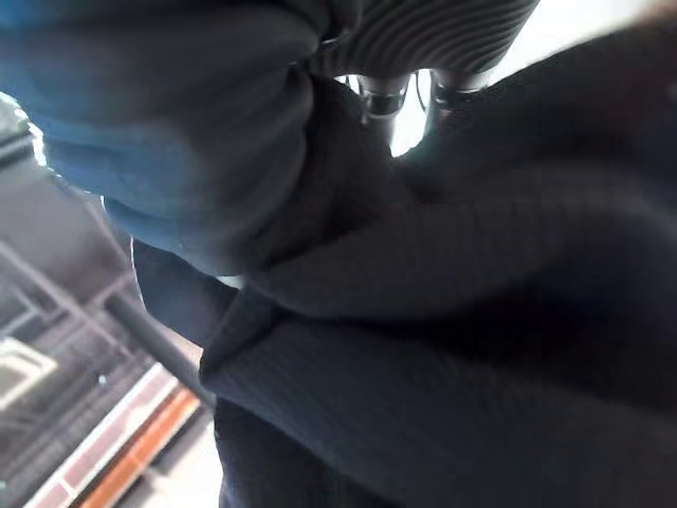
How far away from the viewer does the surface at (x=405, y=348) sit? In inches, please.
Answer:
2.3 in
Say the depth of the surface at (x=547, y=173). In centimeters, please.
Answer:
7.5 cm
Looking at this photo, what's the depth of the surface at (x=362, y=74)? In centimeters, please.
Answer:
10.3 cm
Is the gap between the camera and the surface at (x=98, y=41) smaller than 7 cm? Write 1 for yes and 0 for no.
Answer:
1
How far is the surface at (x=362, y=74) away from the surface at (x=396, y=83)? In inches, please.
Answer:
0.9 in
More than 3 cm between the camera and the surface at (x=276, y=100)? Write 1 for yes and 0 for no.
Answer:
1
